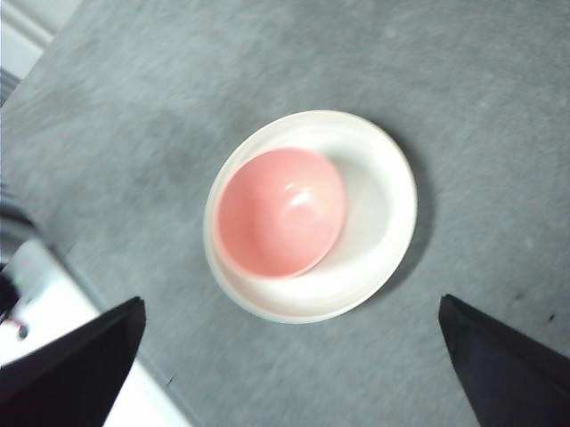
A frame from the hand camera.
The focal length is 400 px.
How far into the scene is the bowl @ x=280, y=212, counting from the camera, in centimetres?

about 38.6 centimetres

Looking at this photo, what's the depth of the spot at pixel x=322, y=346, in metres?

about 0.342 metres

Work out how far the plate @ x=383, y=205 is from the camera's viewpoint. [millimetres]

about 352 millimetres

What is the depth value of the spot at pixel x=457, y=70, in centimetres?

about 37.1 centimetres

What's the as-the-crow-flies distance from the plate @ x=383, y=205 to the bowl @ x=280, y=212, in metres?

about 0.097 metres

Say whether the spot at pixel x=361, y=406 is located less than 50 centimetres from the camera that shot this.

yes

